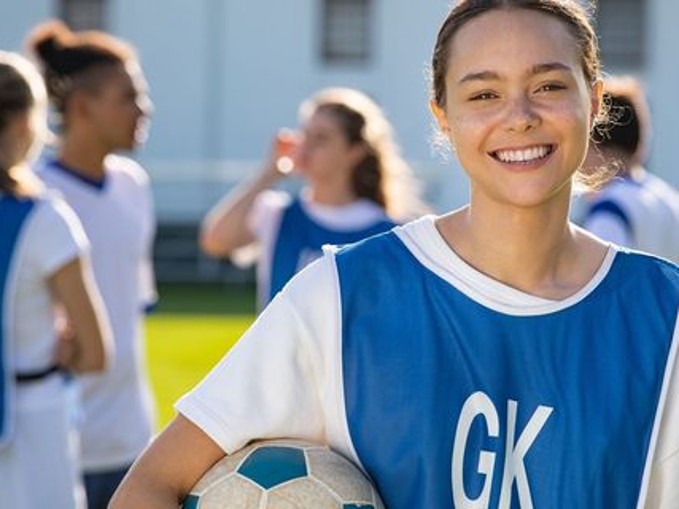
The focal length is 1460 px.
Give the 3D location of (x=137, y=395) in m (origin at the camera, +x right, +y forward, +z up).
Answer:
(-0.73, 5.31, -0.51)

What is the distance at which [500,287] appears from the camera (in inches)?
98.6

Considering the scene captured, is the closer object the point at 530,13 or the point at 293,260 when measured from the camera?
the point at 530,13

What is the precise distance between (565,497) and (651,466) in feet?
0.55

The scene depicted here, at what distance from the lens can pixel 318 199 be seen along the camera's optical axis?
18.6ft

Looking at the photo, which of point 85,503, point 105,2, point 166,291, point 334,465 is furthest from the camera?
point 105,2

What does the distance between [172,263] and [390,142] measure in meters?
21.4

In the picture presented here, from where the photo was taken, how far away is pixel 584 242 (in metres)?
2.66

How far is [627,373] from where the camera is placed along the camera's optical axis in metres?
2.48

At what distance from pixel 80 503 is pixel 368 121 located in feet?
6.92

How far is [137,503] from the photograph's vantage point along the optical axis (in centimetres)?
236

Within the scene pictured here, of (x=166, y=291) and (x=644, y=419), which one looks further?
(x=166, y=291)

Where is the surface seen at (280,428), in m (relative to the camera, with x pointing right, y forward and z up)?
(-0.10, 2.48, -0.29)

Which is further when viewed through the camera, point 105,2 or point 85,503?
point 105,2

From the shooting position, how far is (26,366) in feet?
14.3

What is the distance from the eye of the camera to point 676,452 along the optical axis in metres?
2.48

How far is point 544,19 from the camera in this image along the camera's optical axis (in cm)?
253

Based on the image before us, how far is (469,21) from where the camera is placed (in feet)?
8.39

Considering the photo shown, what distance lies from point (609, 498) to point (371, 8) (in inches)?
1068

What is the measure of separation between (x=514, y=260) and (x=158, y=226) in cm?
2544

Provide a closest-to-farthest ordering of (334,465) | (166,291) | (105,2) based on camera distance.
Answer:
1. (334,465)
2. (166,291)
3. (105,2)

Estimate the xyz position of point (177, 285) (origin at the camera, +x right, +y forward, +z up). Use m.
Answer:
(-2.89, 26.10, -0.55)

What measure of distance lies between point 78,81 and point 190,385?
20.0ft
